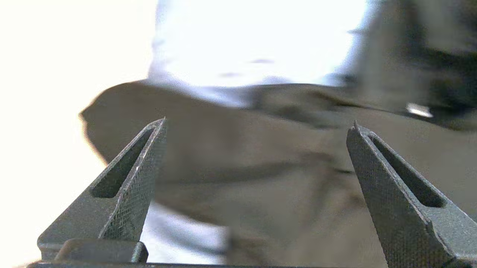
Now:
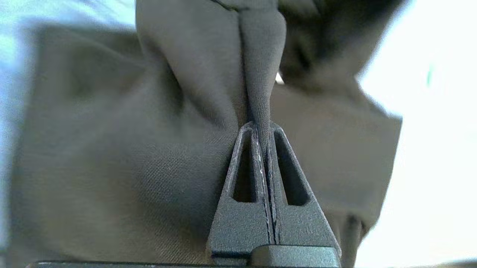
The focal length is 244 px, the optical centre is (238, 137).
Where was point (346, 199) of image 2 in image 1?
out of view
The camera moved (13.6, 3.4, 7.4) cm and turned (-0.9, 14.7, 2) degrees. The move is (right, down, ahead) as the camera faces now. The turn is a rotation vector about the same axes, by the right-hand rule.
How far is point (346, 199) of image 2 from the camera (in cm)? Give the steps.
Match in image 1: out of view, so can't triangulate
Estimated depth ~ 36.3 cm
